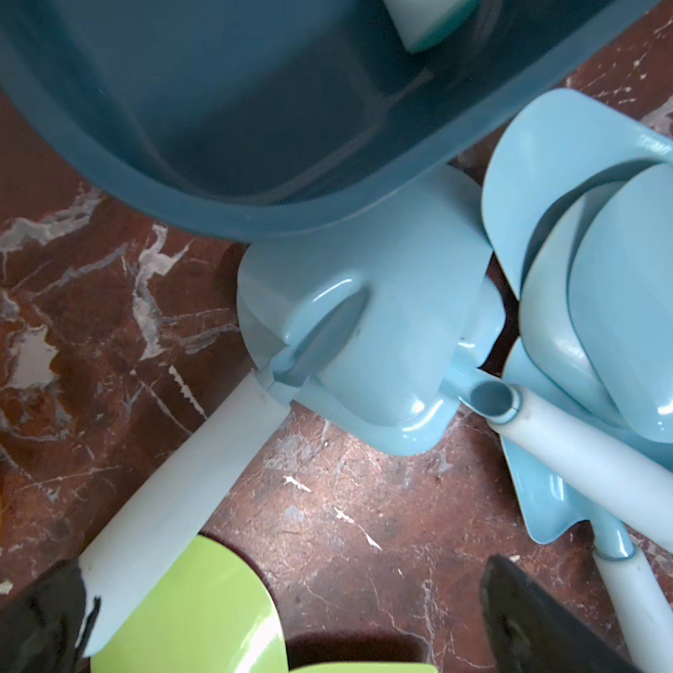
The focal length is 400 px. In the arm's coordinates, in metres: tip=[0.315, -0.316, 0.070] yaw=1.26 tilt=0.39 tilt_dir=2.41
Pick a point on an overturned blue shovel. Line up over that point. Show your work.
Overturned blue shovel: at (366, 344)
Going straight down, the gripper lands at: (256, 477)
Offset right in the picture ≈ 0.032 m
Offset up in the picture ≈ 0.049 m
Picture right, in the arm's axes = (cos(yaw), sin(yaw)) = (cos(1.26), sin(1.26)) = (0.306, 0.952)
Picture up, in the arm's axes = (-sin(yaw), cos(yaw)) = (-0.952, 0.306)
Move = offset right × picture right + offset up × picture up = 0.032 × (0.306, 0.952) + 0.049 × (-0.952, 0.306) = (-0.037, 0.045) m
Target = tip + move = (0.315, -0.316) + (-0.037, 0.045) = (0.278, -0.271) m
Distance to move = √((-0.037)² + 0.045²) = 0.058 m
Already lined up (within 0.02 m)? 0.058 ≥ 0.02, so no
